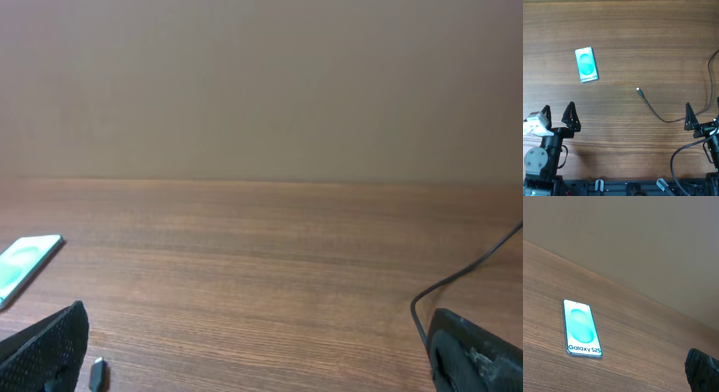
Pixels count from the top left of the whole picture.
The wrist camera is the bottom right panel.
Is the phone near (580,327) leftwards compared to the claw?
Yep.

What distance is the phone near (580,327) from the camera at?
About 356 millimetres.

